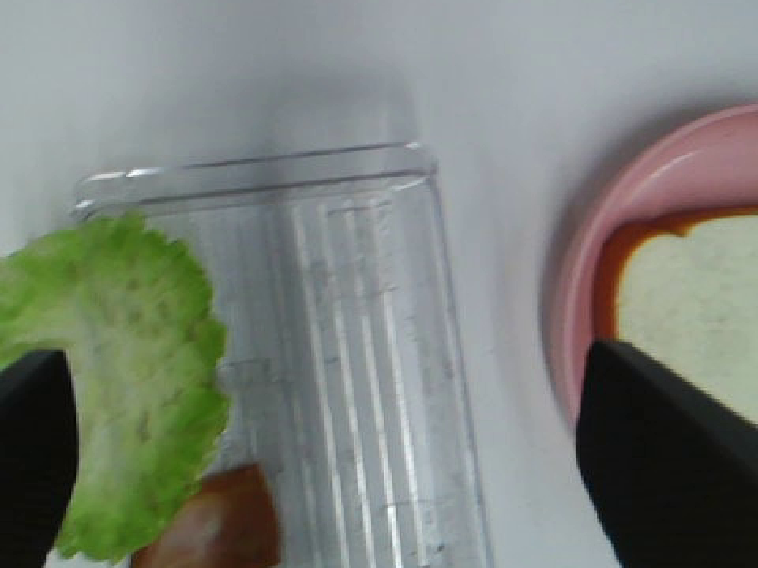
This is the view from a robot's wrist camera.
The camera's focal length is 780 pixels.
> If you stood beside the camera facing the same way as the lens, which side is the lettuce on, left or right?
Left
> To turn away from the lettuce, should the wrist camera pan left or right?
Right
